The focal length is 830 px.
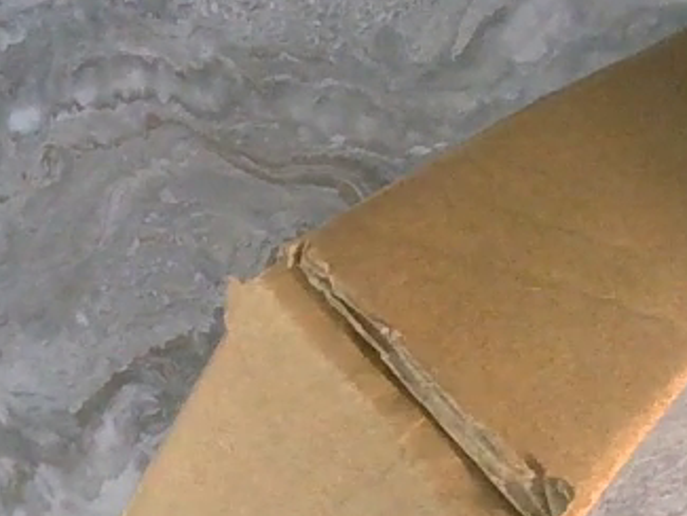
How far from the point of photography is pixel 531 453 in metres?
0.098

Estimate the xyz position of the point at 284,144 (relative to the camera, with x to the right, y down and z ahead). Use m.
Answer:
(-0.023, -0.043, 0.317)

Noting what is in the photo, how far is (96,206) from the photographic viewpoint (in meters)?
0.404

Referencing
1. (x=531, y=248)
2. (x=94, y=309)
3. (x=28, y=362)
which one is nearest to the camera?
(x=531, y=248)

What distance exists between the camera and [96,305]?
439mm

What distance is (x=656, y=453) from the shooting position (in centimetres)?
27.3

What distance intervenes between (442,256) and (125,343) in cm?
35.2

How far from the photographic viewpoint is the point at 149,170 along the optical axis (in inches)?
14.54

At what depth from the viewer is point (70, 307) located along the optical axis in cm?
45.7

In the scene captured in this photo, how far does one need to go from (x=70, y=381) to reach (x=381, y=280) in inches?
16.83

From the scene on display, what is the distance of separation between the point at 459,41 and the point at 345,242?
6.57 inches

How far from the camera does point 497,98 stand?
0.259 meters

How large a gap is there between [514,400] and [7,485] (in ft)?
2.027

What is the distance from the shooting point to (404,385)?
10.3 centimetres

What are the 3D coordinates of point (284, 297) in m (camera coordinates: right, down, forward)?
(-0.008, 0.005, 0.105)

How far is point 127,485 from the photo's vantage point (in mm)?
499

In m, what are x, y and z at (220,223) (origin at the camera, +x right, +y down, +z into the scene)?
(-0.053, -0.015, 0.354)

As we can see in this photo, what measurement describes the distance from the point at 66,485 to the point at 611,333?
520 mm

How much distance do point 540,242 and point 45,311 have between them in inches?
16.14

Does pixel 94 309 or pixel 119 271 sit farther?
pixel 94 309

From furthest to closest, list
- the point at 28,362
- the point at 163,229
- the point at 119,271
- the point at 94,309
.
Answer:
the point at 28,362
the point at 94,309
the point at 119,271
the point at 163,229

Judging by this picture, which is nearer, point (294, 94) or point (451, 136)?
point (451, 136)

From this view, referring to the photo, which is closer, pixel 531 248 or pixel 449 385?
pixel 449 385
